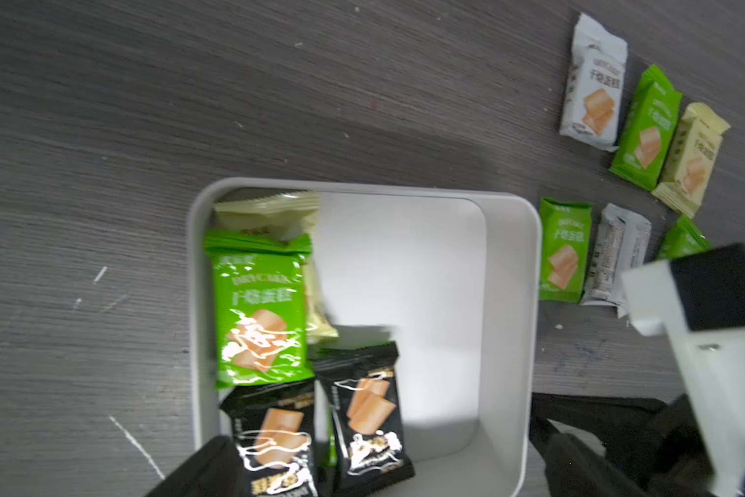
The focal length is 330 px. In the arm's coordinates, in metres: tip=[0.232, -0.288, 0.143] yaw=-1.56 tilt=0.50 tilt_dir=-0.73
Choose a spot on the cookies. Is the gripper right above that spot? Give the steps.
Cookies: pixel (261, 316)
Going straight down, the gripper lands at: (320, 343)
Gap right in the image ≈ -0.032 m
Gap up in the image ≈ 0.021 m
Image right, in the arm's axes = (cos(yaw), sin(yaw)) = (cos(-1.56), sin(-1.56)) = (0.011, -1.000)
Image up, in the arm's axes = (-sin(yaw), cos(yaw)) = (1.000, 0.011)
Move = gap right * image right + gap up * image up = -0.032 * (0.011, -1.000) + 0.021 * (1.000, 0.011) = (0.021, 0.032) m
Goal = tip + move = (0.232, -0.288) + (0.021, 0.032) = (0.253, -0.256) m
Distance to move = sqrt(0.021^2 + 0.032^2) = 0.038 m
Lined up (within 0.02 m)? 0.038 >= 0.02, so no
